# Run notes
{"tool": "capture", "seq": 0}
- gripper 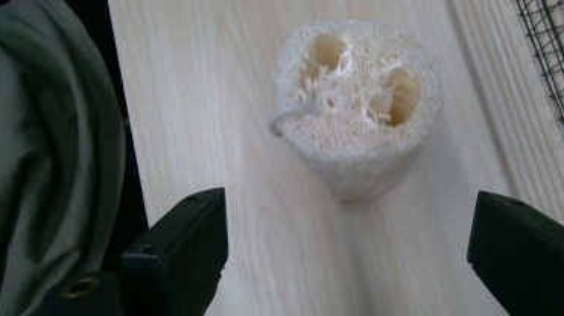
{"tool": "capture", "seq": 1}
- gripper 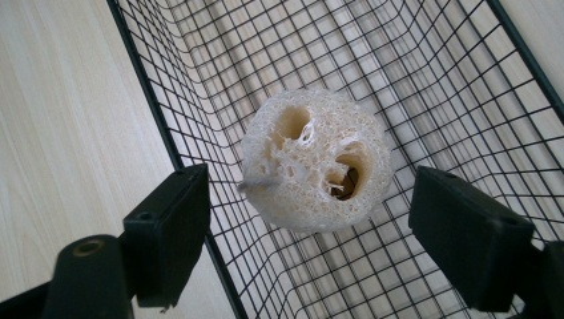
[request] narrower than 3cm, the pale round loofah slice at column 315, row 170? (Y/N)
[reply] N.
